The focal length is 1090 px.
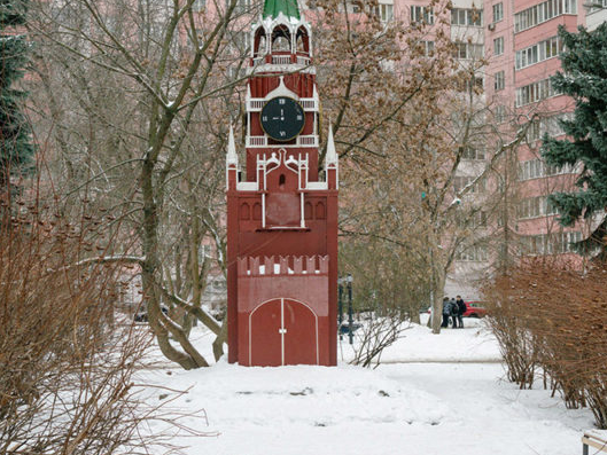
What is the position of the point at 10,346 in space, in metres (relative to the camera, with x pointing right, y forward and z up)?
(-1.79, 6.71, -0.73)

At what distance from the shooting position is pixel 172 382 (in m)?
18.4

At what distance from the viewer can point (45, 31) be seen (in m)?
20.5

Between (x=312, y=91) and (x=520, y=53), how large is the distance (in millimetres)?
36802

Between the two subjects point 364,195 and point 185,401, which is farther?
point 364,195

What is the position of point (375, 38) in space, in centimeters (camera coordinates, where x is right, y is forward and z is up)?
(158, 2369, 413)

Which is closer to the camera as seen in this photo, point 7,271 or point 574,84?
point 7,271

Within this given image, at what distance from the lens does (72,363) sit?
7.38 m

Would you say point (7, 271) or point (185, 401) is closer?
point (7, 271)

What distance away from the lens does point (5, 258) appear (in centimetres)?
704

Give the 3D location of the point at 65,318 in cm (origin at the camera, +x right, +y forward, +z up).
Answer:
(-155, 716, -59)

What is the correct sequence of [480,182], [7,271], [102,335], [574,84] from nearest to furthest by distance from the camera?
[7,271], [102,335], [574,84], [480,182]

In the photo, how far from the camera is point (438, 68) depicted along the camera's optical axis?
75.5 feet

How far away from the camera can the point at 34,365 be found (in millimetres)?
7010

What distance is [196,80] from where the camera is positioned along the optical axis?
87.0 ft

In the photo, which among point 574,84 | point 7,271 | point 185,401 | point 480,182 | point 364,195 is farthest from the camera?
point 480,182

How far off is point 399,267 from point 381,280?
3.95 ft

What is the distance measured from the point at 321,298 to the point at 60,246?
12497mm

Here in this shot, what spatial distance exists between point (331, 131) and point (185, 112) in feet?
19.6

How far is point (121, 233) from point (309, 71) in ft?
18.7

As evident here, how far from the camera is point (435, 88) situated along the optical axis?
22.9m

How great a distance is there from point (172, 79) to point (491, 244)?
22967 mm

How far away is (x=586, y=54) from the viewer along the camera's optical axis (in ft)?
78.6
